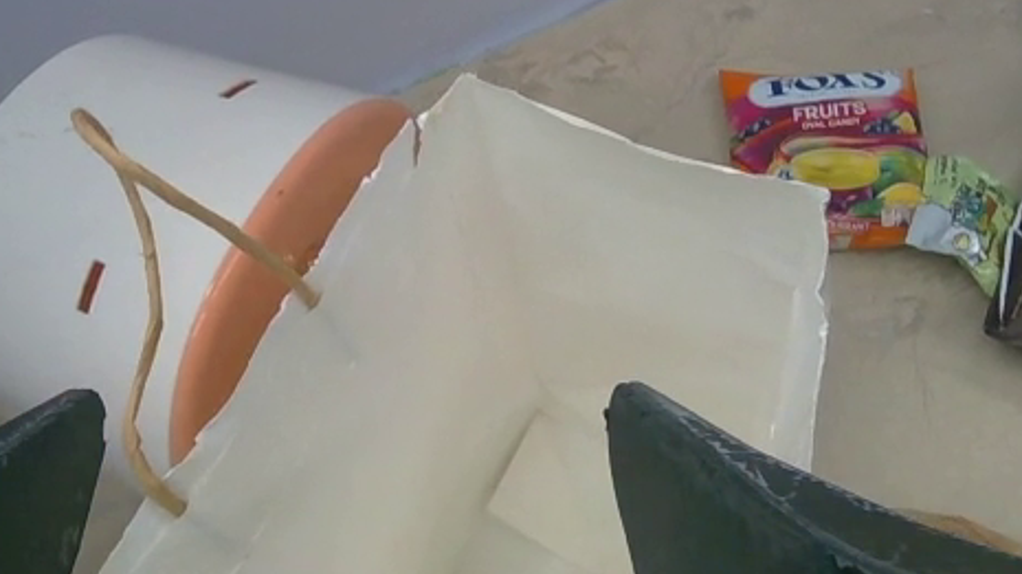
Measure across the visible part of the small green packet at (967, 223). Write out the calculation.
Physical size ≈ 5.6 cm
Edge pixels: (916, 208), (1005, 234)
Apparent size = √((1005 − 916)² + (234 − 208)²) = 93 px
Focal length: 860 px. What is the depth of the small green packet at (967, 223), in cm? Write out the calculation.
Distance from the camera = focal length × physical size ÷ apparent size = 860 × 5.6 ÷ 93 = 51.8 cm
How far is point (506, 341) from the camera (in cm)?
42.4
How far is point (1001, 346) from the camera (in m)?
0.510
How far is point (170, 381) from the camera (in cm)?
33.8
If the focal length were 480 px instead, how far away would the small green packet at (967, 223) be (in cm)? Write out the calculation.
Distance from the camera = focal length × physical size ÷ apparent size = 480 × 5.6 ÷ 93 = 28.9 cm
